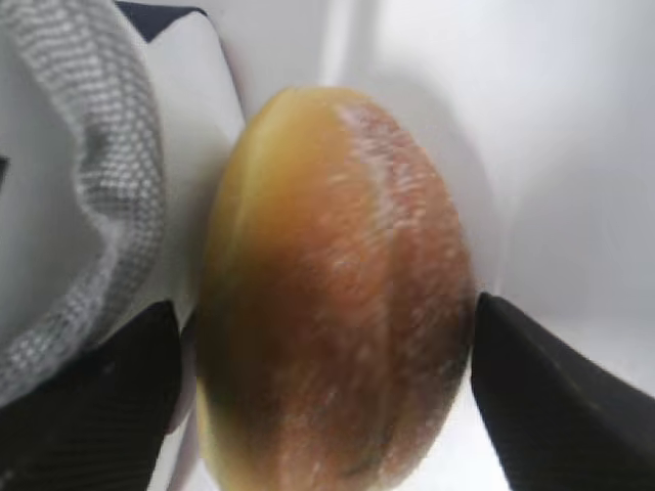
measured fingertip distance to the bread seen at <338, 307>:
1 inch
